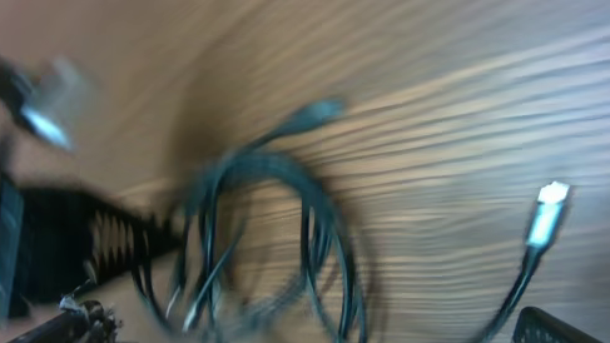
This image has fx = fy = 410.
**Question:** What's the range from the camera to the surface at <571, 83>?
**Answer:** about 17.5 cm

**Question:** What's the range from the camera to the surface at <207, 323>?
**Answer:** about 33.0 cm

**Question:** What's the range from the camera to the surface at <377, 235>?
**Answer:** about 23.5 cm

**Question:** What's the range from the camera to the surface at <495, 119>?
**Answer:** about 19.5 cm

**Question:** What's the range from the camera to the surface at <209, 234>?
**Answer:** about 32.5 cm

**Question:** What's the range from the camera to the surface at <556, 258>?
**Answer:** about 17.9 cm

**Question:** Give me the range from the camera to the surface at <475, 68>.
**Answer:** about 20.1 cm

**Question:** Say how far the surface at <209, 234> is from the surface at <556, 258>.
**Answer:** about 24.0 cm

